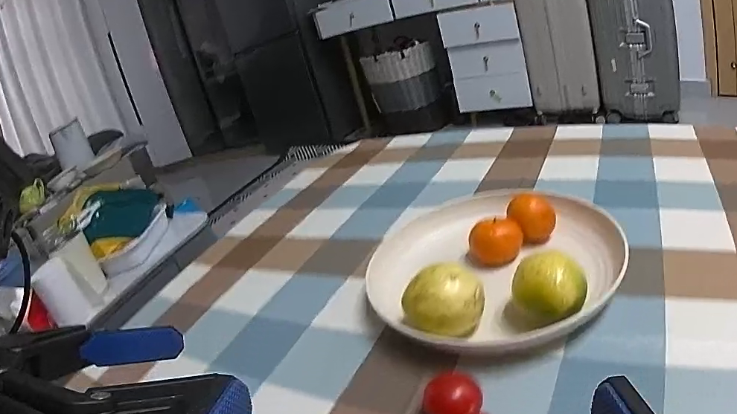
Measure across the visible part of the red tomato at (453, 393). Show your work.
True size ~ 3.2 cm
Opposite edges: (422, 404), (478, 386)
Size in the image = sqrt((478 - 422)**2 + (404 - 386)**2) = 59 px
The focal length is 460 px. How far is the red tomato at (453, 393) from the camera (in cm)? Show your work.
Depth = focal length * true size / size in the image = 460 * 3.2 / 59 = 24.9 cm
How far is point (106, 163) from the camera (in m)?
1.260
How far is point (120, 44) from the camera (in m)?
2.603
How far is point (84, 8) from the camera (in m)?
2.476
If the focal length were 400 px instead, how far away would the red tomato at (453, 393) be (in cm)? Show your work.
Depth = focal length * true size / size in the image = 400 * 3.2 / 59 = 21.7 cm
